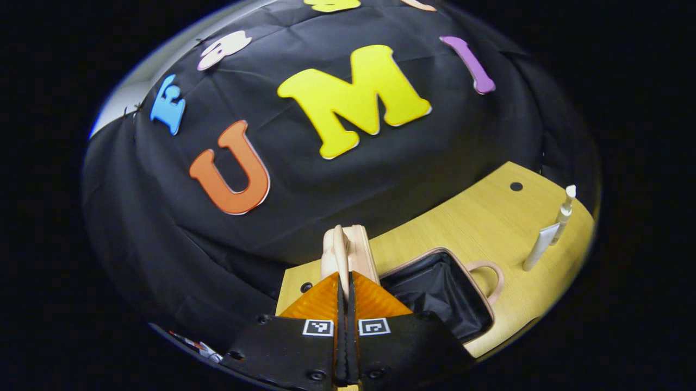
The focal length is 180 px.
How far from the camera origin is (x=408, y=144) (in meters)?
0.41

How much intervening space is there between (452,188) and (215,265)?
0.94 metres

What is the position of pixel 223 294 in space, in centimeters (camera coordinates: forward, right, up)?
(45.8, -49.7, -43.8)

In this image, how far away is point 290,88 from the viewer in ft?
1.05

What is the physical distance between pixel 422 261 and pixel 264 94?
1.912ft

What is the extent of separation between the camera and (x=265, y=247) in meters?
0.55

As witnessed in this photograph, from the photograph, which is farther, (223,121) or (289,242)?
(289,242)

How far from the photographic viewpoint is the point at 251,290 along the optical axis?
1.859ft

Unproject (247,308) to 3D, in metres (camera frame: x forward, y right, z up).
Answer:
(0.499, -0.422, -0.529)

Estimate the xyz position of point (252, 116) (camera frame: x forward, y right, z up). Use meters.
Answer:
(0.344, -0.239, 0.234)

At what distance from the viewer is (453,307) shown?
9.28 inches

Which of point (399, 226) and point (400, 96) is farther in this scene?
point (399, 226)

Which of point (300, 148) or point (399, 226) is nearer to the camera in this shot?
point (300, 148)

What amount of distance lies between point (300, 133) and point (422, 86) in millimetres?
347

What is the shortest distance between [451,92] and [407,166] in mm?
296

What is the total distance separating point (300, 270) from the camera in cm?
59.0

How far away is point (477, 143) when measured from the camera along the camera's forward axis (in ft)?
1.38

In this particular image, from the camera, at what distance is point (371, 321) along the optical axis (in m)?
0.06

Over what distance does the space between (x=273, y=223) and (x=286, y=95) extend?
418 millimetres

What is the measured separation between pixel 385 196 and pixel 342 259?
1.205 ft

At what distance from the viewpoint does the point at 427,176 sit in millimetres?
463
